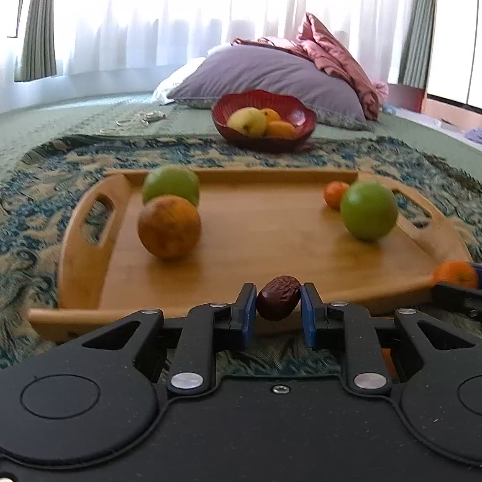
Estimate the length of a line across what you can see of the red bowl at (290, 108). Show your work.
True span ≈ 21.3 cm
Edge pixels: (211, 111), (313, 130)
Span in pixels = √((313 − 211)² + (130 − 111)²) = 104 px
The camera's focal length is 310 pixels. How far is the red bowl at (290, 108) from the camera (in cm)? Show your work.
Depth = focal length × true span ÷ span in pixels = 310 × 21.3 ÷ 104 = 63.5 cm
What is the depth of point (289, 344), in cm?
18.9
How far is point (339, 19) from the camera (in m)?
1.534
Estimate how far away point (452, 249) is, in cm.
27.6
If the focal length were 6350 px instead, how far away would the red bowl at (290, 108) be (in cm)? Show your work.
Depth = focal length × true span ÷ span in pixels = 6350 × 21.3 ÷ 104 = 1300.5 cm
